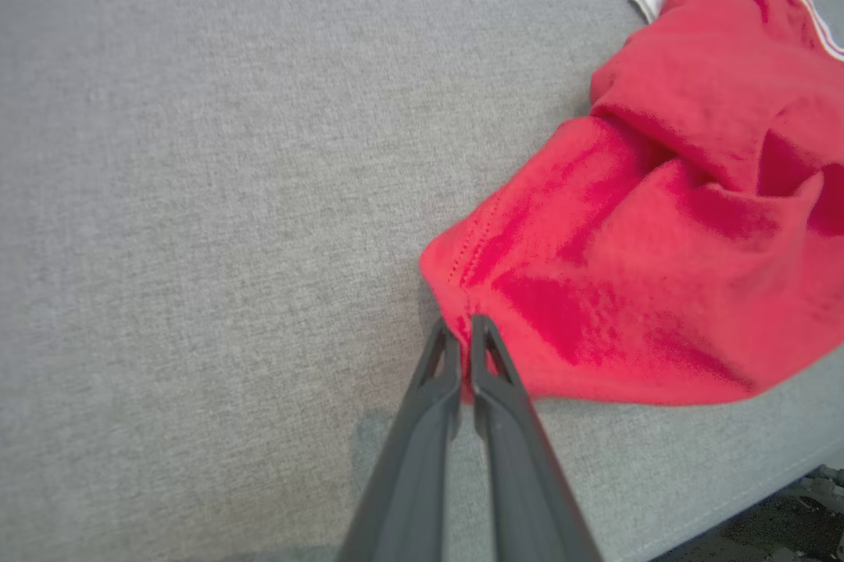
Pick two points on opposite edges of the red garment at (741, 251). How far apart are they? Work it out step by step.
True size ≈ 14.0 cm
Edges: (592, 108), (838, 344)
Size in pixels = √((838 − 592)² + (344 − 108)²) = 341 px
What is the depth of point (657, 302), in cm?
12.7
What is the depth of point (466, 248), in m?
0.14
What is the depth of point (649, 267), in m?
0.13
